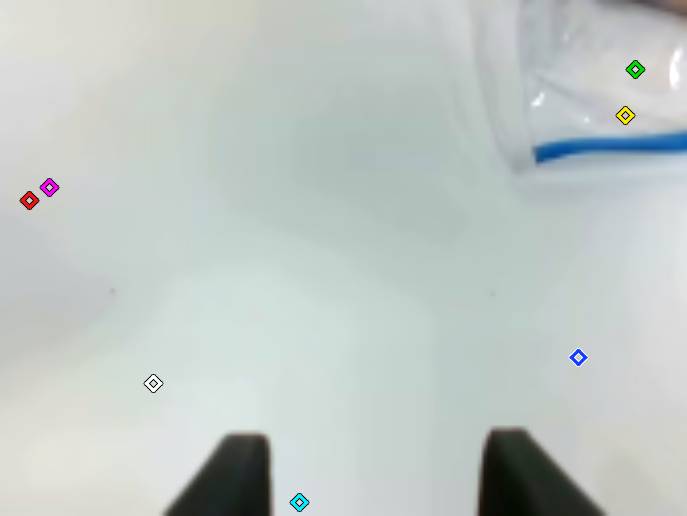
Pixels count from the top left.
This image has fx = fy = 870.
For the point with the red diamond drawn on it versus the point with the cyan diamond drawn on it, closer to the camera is the point with the cyan diamond drawn on it.
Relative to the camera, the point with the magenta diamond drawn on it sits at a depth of 0.45 m.
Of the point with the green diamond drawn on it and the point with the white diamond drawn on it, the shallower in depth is the point with the white diamond drawn on it.
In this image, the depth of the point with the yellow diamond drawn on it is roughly 0.52 m.
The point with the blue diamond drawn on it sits 0.42 m from the camera.
